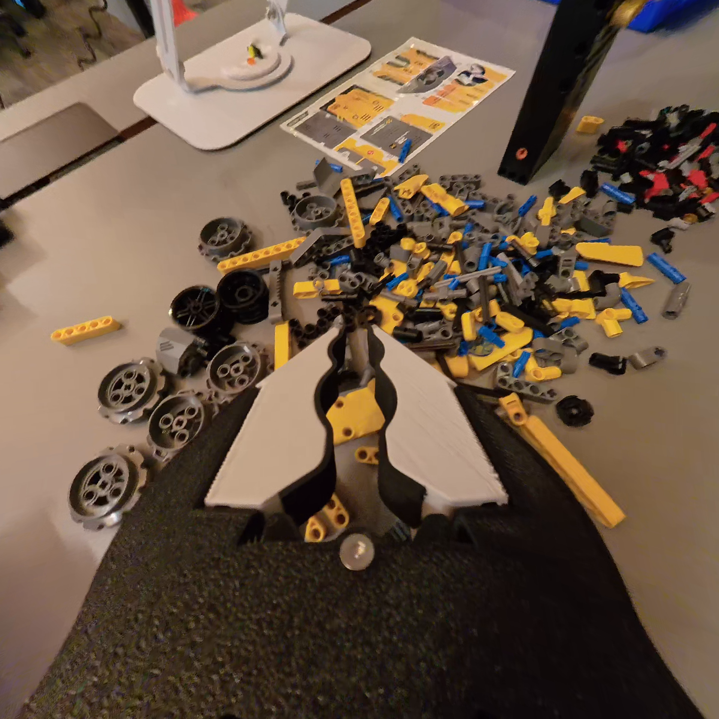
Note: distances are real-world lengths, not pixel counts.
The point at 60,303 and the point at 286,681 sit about 28.6 centimeters from each other.
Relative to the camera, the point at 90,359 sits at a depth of 19.8 centimeters.
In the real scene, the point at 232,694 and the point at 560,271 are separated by 22.5 centimeters, point to point.
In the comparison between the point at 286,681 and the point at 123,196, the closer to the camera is the point at 286,681.
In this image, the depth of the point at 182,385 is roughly 18.4 centimeters.
